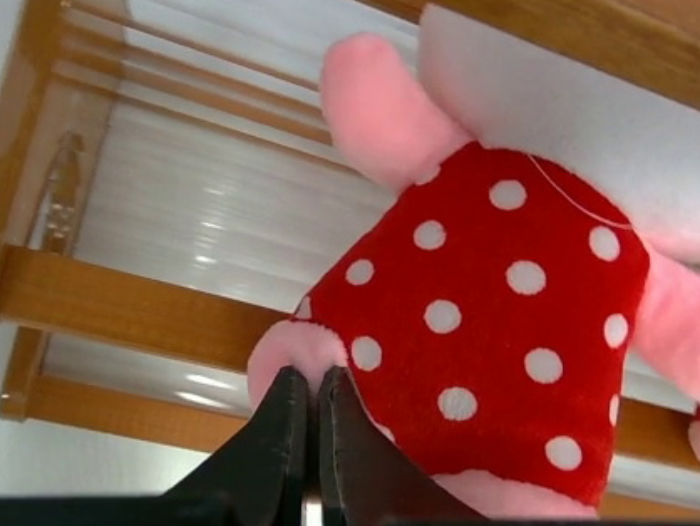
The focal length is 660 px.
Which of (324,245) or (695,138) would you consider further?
(324,245)

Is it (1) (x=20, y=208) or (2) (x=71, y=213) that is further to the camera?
(2) (x=71, y=213)

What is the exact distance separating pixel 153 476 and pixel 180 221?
129 millimetres

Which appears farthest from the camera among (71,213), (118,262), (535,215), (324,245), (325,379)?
(324,245)

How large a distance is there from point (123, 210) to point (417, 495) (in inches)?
11.01

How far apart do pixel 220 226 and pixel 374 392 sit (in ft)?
0.70

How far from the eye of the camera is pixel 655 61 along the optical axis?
0.239 feet

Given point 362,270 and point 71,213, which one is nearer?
point 362,270

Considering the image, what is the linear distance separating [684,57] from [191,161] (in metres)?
0.29

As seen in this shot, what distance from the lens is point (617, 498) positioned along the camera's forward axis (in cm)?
37.5

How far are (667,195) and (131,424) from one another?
0.24m

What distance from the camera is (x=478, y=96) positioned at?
160 mm

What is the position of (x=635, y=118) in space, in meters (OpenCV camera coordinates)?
(0.064, -0.032, 0.152)

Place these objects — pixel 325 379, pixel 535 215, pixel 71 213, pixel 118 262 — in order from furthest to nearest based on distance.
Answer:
pixel 118 262 > pixel 71 213 > pixel 535 215 > pixel 325 379

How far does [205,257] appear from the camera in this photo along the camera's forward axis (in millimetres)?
335

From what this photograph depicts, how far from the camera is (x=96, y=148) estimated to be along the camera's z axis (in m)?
0.31

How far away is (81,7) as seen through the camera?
17.7 centimetres

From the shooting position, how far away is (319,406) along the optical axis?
4.66 inches

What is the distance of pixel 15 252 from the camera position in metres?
0.16

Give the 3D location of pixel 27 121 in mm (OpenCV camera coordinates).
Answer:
(-80, -35, 158)

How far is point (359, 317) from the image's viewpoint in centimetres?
15.4

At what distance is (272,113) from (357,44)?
0.20m

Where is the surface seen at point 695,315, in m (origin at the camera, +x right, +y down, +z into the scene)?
(0.087, 0.014, 0.169)
